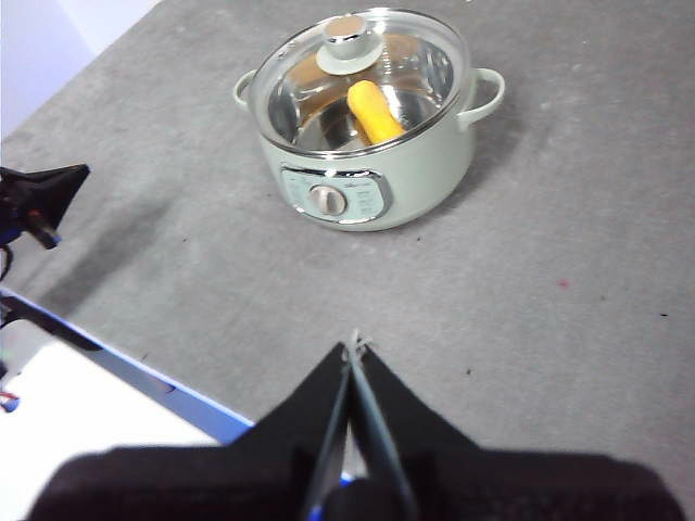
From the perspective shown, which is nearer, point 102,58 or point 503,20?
point 503,20

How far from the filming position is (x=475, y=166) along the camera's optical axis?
59.0 cm

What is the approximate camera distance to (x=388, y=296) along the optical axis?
51.4cm

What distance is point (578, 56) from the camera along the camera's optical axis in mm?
659

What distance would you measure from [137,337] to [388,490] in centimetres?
53.5

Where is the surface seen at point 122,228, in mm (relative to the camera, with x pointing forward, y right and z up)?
(650, -309, 40)

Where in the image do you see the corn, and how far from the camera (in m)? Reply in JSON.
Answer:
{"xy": [375, 112], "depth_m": 0.550}

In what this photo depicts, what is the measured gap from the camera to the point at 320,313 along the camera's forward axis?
1.703 feet

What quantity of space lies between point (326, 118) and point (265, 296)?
9.32 inches

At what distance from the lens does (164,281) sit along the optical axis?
587mm

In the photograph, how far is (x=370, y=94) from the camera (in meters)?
0.565

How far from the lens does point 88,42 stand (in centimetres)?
146.8

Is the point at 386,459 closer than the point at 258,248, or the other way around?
the point at 386,459

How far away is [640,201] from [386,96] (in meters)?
0.304

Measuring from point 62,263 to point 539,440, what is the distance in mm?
596

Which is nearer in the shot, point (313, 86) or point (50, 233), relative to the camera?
point (50, 233)

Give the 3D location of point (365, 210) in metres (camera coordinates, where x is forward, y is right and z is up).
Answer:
(0.499, 0.009, 0.050)

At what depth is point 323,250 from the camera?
0.566 meters
